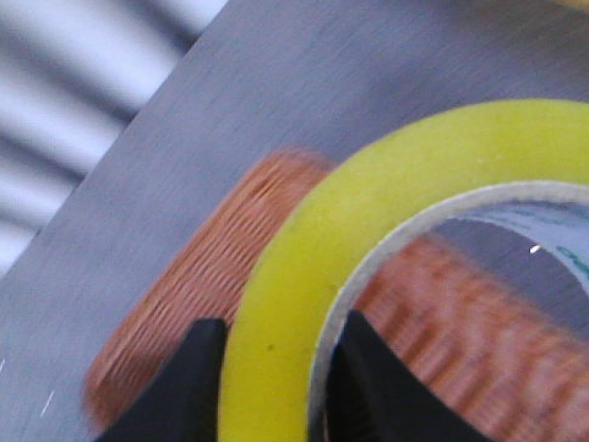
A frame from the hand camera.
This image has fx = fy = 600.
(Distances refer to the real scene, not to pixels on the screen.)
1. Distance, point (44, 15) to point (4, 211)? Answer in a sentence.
The estimated distance from point (4, 211) to point (44, 15) is 0.185 metres.
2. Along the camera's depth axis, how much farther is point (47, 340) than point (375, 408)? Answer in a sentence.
The distance from the camera to point (47, 340) exceeds that to point (375, 408) by 0.446 metres.
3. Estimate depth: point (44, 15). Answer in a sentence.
From the lens, point (44, 15) is about 0.454 metres away.
